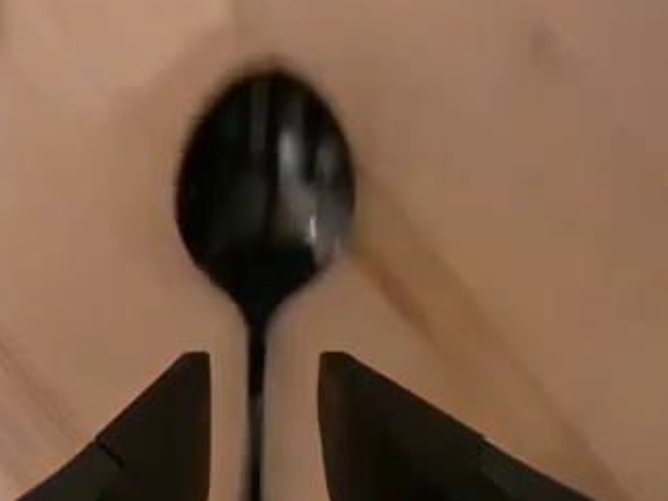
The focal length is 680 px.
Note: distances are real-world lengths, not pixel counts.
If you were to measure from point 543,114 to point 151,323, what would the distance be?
9.8cm

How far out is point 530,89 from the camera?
153 mm

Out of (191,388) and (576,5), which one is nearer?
(191,388)

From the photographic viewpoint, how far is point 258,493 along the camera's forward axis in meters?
0.161

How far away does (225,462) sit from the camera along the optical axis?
160 millimetres

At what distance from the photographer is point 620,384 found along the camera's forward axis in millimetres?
169

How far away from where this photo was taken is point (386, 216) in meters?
0.154

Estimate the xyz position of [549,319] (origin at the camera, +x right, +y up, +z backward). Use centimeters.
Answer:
(4.8, -1.6, -16.5)

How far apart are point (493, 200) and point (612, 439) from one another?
0.064 metres

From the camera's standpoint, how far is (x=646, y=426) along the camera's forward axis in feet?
0.558

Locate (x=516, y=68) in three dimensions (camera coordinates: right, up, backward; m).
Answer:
(0.037, 0.038, -0.152)

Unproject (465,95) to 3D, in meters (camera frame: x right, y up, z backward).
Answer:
(0.028, 0.034, -0.155)

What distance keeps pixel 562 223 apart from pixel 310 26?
6.9cm

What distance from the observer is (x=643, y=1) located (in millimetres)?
152

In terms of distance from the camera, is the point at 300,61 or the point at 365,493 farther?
the point at 300,61

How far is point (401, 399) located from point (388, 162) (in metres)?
0.077

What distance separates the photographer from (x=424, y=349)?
160 mm

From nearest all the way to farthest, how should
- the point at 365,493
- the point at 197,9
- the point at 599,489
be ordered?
1. the point at 365,493
2. the point at 197,9
3. the point at 599,489

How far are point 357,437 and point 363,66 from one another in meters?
0.089

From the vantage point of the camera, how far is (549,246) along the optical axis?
15.8 centimetres

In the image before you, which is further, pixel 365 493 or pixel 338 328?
pixel 338 328

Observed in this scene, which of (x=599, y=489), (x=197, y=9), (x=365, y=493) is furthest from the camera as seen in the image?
(x=599, y=489)
